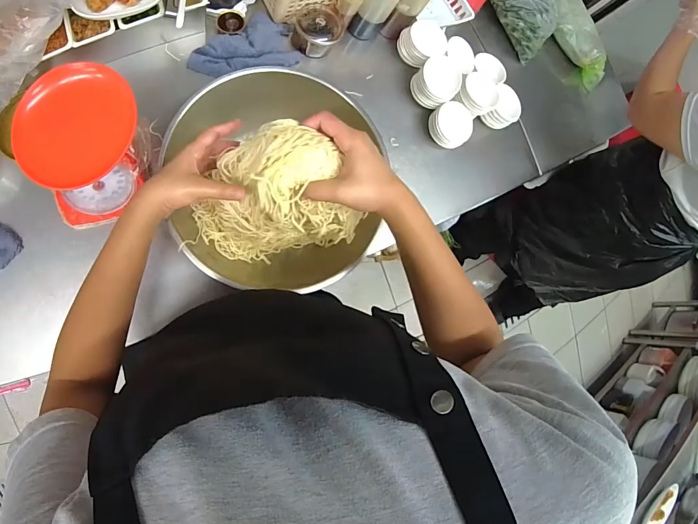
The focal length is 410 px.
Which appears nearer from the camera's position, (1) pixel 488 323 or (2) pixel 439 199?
(1) pixel 488 323

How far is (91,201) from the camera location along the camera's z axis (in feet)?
1.61

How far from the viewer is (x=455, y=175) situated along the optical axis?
72.9 cm

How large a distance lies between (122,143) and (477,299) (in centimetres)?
43.1

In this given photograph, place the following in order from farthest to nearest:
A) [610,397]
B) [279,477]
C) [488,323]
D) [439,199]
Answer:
1. [610,397]
2. [439,199]
3. [488,323]
4. [279,477]

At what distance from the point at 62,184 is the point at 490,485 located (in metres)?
0.51

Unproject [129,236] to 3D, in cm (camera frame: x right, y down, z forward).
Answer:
(-21.7, -2.2, 36.9)

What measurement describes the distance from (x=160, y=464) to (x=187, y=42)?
2.084 feet

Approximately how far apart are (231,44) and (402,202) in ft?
1.30

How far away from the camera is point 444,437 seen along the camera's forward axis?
21.8 cm

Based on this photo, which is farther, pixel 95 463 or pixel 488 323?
pixel 488 323

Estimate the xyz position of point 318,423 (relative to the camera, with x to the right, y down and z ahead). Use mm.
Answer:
(-15, 96, 232)

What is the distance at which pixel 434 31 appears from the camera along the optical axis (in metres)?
0.64

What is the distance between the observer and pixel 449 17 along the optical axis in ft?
2.42

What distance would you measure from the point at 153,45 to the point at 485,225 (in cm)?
114.5

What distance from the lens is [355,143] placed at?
1.326 ft

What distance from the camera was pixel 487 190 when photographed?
2.497ft

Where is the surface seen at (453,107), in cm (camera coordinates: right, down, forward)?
(18.9, -25.7, 66.4)

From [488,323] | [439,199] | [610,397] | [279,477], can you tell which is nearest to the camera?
[279,477]

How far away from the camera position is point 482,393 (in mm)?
266

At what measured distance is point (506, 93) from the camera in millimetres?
681

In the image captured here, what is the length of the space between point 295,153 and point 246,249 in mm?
219
